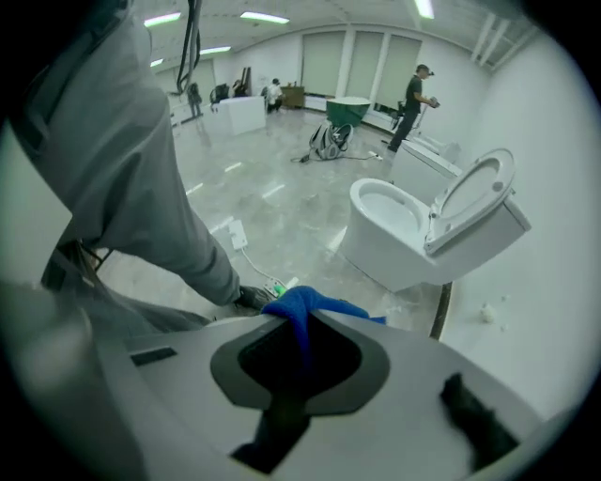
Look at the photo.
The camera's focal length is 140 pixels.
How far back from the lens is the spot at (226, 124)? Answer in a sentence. In this image, the depth of the spot at (226, 124) is roughly 1823 mm.
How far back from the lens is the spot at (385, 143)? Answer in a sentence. In this image, the depth of the spot at (385, 143) is roughly 2296 mm.
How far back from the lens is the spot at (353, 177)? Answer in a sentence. In this image, the depth of the spot at (353, 177) is roughly 1384 mm.
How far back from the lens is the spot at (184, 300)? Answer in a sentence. In this image, the depth of the spot at (184, 300) is roughly 641 mm.
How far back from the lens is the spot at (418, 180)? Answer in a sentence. In this image, the depth of the spot at (418, 180) is roughly 1015 mm.
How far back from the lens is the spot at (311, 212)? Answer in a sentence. In this image, the depth of the spot at (311, 212) is roughly 1048 mm.
